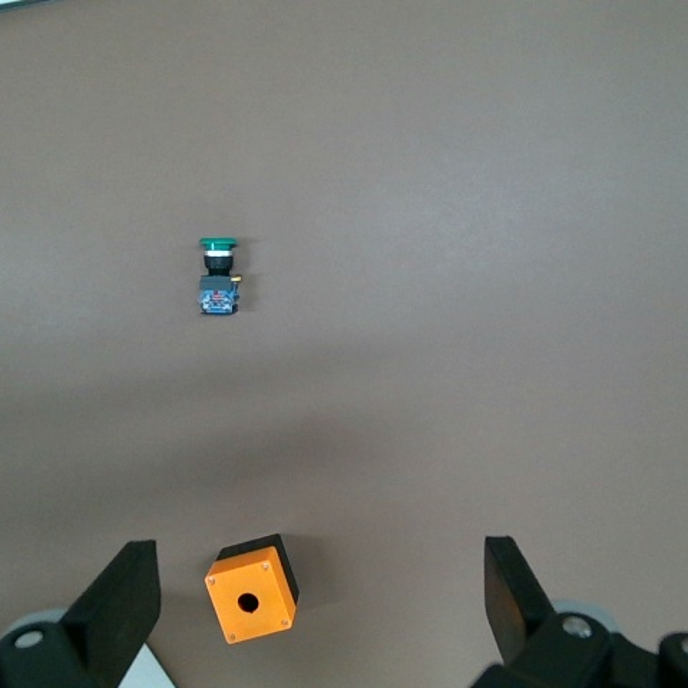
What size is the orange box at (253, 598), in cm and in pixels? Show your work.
Physical span ~ 9.6 cm
Opposite edges: (239, 545), (264, 635)
Span in the image = sqrt((264 - 239)**2 + (635 - 545)**2) = 93 px
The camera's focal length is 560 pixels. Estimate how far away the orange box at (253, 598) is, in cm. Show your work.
Depth = focal length * physical span / span in the image = 560 * 9.6 / 93 = 57.8 cm
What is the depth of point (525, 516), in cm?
62.2
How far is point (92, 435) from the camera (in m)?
0.624
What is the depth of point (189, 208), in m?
0.588
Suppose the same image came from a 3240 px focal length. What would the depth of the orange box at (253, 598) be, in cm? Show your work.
Depth = focal length * physical span / span in the image = 3240 * 9.6 / 93 = 334.5 cm
